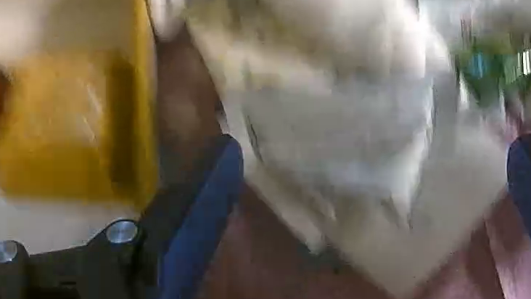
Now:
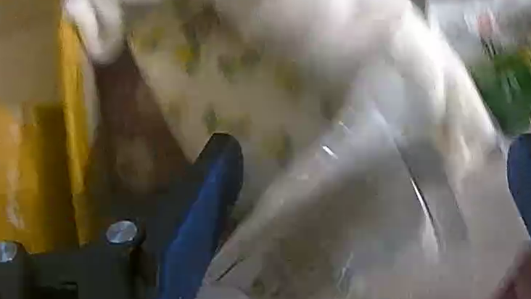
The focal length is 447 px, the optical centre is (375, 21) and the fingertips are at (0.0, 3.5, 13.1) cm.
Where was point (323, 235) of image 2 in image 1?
[328, 181]
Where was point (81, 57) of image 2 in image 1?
[148, 27]
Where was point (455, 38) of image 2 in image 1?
[439, 26]
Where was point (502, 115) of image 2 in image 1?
[477, 88]
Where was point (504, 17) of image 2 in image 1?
[482, 13]
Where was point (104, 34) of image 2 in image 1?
[170, 10]
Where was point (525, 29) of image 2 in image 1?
[500, 24]
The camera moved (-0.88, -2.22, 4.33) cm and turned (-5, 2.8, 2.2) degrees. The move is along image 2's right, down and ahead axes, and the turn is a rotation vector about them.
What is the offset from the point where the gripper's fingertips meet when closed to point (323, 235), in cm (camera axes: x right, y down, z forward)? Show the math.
Match in image 1: (328, 181)
Lens distortion: too large to triangulate
Estimated depth ≈ 11.4 cm
Right of the camera ≈ -1.5 cm
Down from the camera ≈ 6.0 cm
Offset = (right, down, depth) - fingertips = (-1.5, 6.0, 11.4) - (0.0, 3.5, 13.1) = (-1.5, 2.5, -1.7) cm
Would closing now pinch that exact spot? no
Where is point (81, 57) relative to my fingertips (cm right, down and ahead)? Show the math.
Match in image 1: (148, 27)
Lens distortion: too large to triangulate
Estimated depth ≈ 11.9 cm
Right of the camera ≈ -9.3 cm
Down from the camera ≈ 1.2 cm
Offset = (right, down, depth) - fingertips = (-9.3, 1.2, 11.9) - (0.0, 3.5, 13.1) = (-9.3, -2.3, -1.2) cm
Would closing now pinch that exact spot? no
